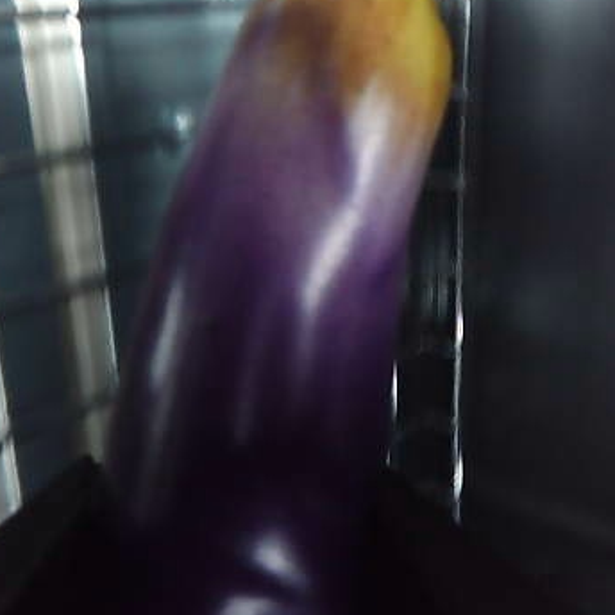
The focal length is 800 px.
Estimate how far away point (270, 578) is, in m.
0.091
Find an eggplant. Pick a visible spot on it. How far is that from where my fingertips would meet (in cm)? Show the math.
Where the fingertips would meet: at (226, 479), depth ≈ 12.3 cm
Eggplant: at (247, 440), depth ≈ 9.2 cm
Forward = object depth − fingertip depth = 9.2 − 12.3 = -3.1 cm
Right of the fingertips ≈ 0.2 cm
Down from the fingertips ≈ -1.2 cm
Distance = √(forward² + right² + down²) = √((-3.1)² + 0.2² + (-1.2)²) = 3.3 cm
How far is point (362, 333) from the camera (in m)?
0.096
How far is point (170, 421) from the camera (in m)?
0.093
